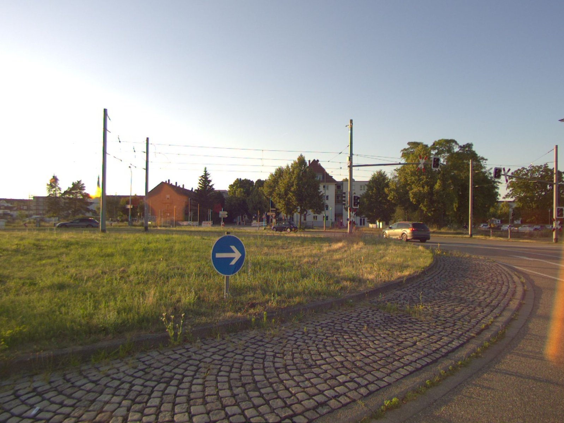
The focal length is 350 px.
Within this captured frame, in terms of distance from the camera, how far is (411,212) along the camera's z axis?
6217 centimetres

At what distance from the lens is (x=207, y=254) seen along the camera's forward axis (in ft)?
16.5

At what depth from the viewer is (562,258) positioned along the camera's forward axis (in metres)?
14.7

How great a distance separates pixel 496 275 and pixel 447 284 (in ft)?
8.14

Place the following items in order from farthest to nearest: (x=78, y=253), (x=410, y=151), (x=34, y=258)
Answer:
1. (x=410, y=151)
2. (x=78, y=253)
3. (x=34, y=258)

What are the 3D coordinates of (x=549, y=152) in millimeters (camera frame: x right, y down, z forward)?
(24672, -5247, 33128)

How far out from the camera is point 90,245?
34.6 ft

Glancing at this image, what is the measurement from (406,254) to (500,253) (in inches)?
275

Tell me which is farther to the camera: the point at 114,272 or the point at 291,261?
the point at 291,261

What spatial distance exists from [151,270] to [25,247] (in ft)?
19.6

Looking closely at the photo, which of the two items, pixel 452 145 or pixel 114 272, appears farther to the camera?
pixel 452 145

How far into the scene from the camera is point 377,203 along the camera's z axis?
59.7m

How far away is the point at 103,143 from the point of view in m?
24.0

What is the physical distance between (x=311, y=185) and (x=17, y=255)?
5058cm

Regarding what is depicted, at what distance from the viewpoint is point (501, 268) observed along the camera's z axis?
34.0ft

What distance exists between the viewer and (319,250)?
13.0 m

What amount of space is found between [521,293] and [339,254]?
17.6 ft

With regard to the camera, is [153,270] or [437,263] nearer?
[153,270]

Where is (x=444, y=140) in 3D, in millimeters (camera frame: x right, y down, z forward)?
(23694, -9988, 51926)

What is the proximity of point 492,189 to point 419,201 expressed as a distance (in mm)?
22019

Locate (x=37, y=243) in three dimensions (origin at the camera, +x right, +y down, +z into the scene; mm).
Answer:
(-8095, 1027, 11144)

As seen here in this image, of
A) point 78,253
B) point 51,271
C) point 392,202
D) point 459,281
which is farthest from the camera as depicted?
point 392,202

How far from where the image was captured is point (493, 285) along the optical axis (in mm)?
7543
